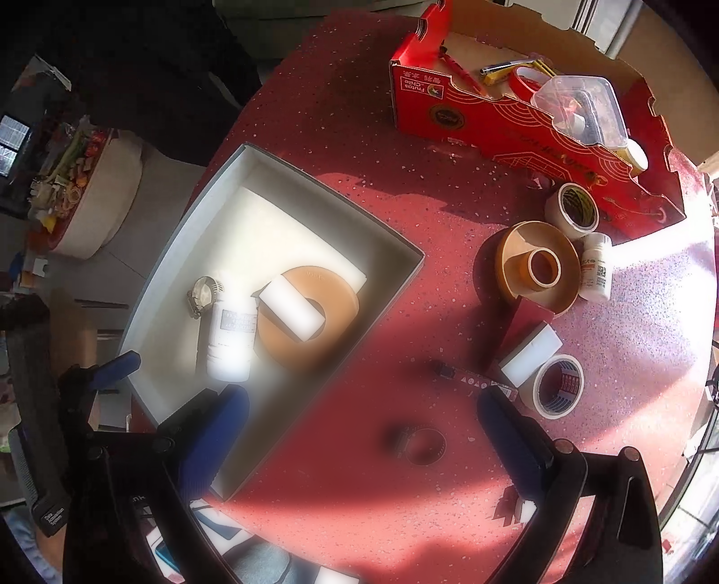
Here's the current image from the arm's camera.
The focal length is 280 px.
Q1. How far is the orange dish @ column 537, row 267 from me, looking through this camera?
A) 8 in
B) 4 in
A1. A) 8 in

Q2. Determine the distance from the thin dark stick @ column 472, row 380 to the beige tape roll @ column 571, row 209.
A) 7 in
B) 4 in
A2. A) 7 in

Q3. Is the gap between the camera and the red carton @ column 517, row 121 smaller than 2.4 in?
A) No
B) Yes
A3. A) No

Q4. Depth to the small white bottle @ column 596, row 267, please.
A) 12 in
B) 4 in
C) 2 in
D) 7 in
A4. D) 7 in

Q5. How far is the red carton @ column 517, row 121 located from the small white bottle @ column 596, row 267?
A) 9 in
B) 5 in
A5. B) 5 in

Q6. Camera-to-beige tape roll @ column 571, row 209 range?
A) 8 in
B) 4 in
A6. A) 8 in

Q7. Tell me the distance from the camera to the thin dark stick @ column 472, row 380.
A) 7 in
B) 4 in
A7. A) 7 in

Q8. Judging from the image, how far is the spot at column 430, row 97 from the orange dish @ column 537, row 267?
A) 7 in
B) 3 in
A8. A) 7 in

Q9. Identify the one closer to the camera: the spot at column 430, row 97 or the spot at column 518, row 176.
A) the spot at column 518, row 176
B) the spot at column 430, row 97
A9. B) the spot at column 430, row 97

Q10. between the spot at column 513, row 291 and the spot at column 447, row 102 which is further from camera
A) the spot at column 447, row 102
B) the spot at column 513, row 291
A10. B) the spot at column 513, row 291

